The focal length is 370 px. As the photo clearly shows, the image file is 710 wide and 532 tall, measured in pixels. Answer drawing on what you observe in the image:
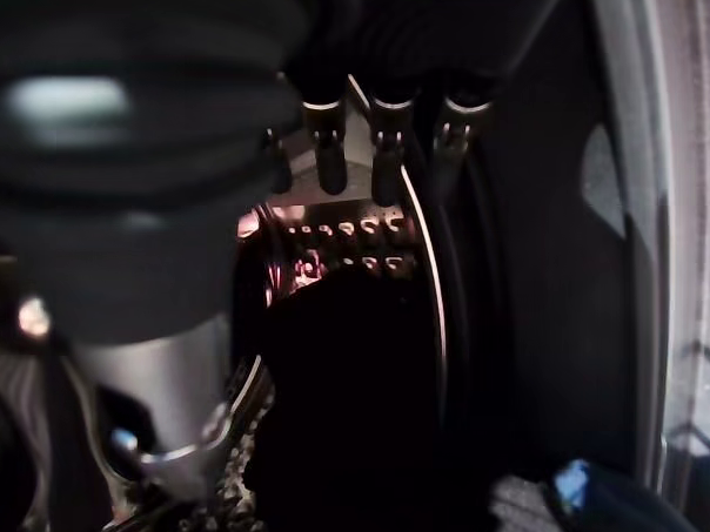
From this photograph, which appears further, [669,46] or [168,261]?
[669,46]

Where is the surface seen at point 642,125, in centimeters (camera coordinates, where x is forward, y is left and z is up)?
(10.6, -7.8, 3.8)

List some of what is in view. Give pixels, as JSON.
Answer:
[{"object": "dark garment", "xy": [347, 404]}]

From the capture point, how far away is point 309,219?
531 millimetres

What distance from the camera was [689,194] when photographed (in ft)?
0.579

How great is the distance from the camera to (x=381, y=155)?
133mm

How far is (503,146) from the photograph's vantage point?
0.449 ft

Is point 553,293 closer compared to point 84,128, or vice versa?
point 84,128

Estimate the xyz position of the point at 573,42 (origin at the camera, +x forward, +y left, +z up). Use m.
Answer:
(0.106, -0.059, 0.060)

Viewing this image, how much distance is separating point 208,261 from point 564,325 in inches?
5.14

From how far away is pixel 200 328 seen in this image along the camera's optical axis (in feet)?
0.242

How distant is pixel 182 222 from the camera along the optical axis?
0.195ft

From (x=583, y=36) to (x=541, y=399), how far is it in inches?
5.04

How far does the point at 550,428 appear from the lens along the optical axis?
153 mm

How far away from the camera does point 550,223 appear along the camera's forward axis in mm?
135

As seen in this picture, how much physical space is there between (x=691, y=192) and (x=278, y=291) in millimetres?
508

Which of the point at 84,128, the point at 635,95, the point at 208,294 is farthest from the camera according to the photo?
the point at 635,95

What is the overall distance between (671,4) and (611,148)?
0.273 ft
